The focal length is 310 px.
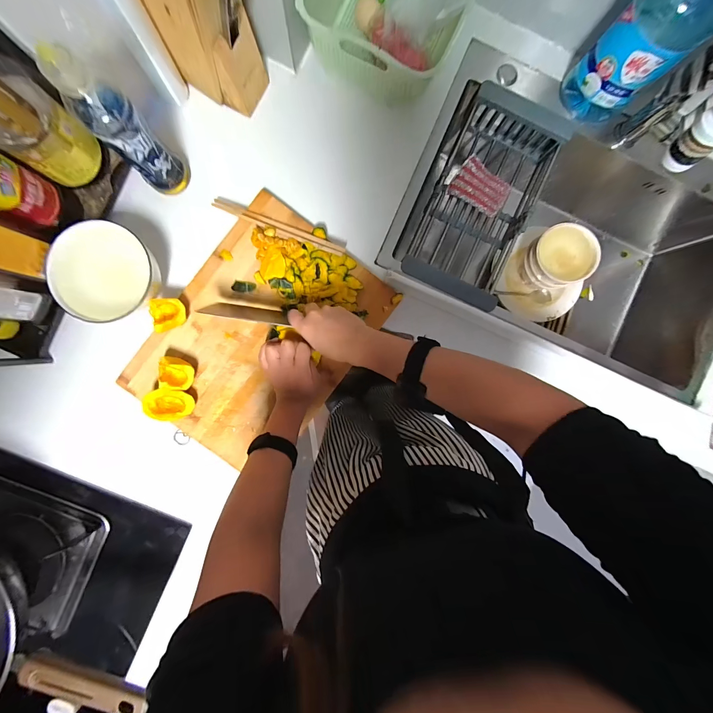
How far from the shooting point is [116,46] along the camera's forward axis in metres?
0.435

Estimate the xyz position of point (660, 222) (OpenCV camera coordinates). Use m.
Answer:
(0.733, -0.324, 0.739)

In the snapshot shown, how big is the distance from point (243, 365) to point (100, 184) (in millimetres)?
378

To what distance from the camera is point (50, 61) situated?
31.4cm

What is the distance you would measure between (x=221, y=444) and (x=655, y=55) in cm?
87.7

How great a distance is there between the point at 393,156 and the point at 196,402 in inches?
23.75

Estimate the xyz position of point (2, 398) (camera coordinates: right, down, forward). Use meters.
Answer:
(-0.696, 0.082, 0.603)

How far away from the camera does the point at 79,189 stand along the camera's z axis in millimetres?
503

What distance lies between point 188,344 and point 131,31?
1.403ft

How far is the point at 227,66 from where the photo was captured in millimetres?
450

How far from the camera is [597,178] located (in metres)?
0.739

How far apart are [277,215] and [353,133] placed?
0.259 metres

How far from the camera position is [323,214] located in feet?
2.363

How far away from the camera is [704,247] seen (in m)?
0.652

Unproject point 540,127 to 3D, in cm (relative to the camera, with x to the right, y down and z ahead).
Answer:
(35.0, -43.7, 58.4)

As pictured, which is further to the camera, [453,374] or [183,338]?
[183,338]

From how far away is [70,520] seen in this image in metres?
0.513

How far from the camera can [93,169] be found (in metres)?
0.486

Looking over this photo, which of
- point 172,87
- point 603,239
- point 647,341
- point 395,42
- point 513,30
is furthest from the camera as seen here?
point 647,341

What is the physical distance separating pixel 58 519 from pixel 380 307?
65.6cm

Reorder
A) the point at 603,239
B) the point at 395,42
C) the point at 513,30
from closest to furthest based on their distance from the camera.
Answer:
1. the point at 395,42
2. the point at 513,30
3. the point at 603,239

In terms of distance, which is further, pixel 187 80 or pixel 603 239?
pixel 603 239

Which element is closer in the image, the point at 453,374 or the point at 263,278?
the point at 453,374
